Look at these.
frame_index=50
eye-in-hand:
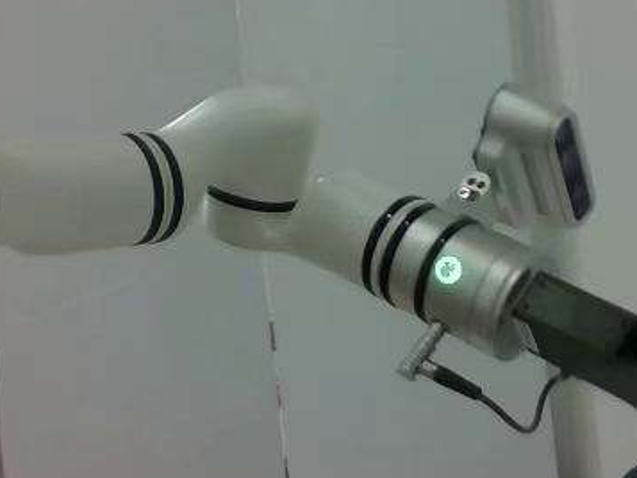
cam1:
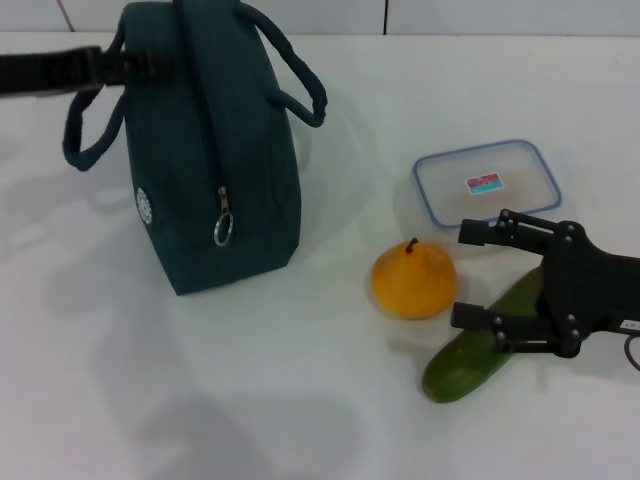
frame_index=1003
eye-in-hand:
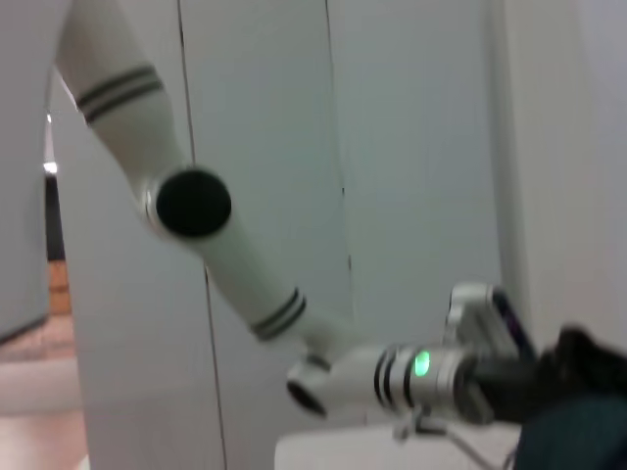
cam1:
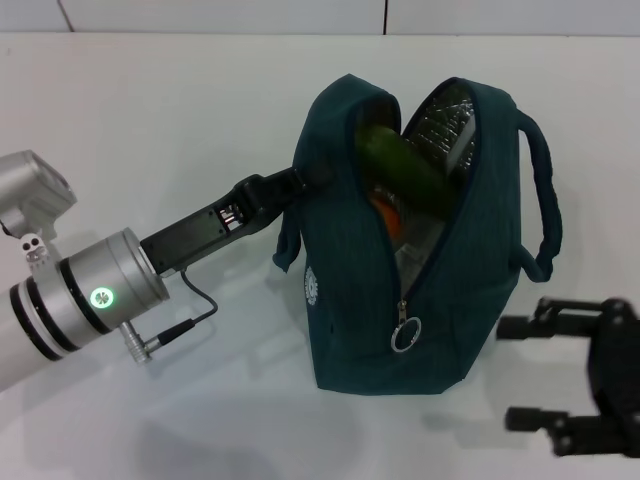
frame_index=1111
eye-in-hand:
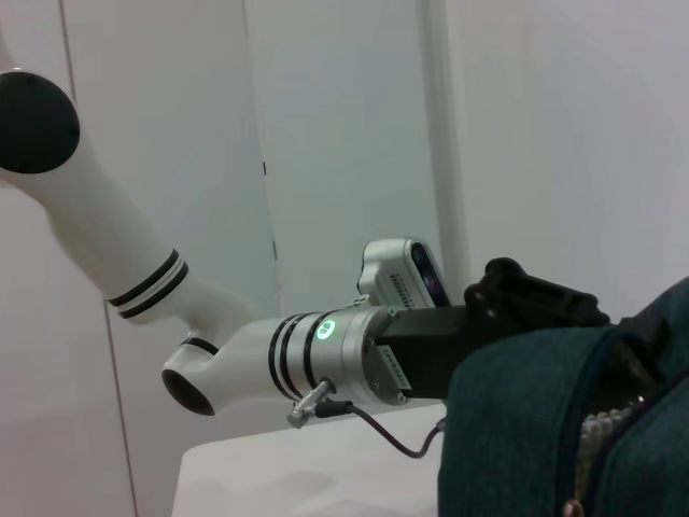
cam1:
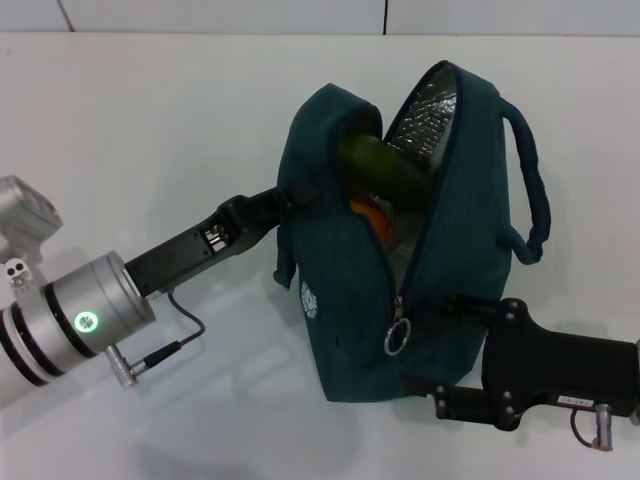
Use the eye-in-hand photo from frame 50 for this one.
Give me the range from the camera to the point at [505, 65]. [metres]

The depth is 1.48 m.

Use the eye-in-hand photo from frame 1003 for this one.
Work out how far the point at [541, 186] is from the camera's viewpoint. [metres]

About 1.28 m from the camera.

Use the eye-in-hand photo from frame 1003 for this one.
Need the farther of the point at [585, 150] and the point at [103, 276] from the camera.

The point at [103, 276], it's more distant.

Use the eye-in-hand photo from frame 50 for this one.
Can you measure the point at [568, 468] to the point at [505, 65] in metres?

About 0.58 m.

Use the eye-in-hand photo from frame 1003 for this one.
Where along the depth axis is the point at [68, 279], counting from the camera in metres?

Looks like 1.65 m.

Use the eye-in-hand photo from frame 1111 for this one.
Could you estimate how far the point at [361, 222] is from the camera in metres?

1.48 m or so.

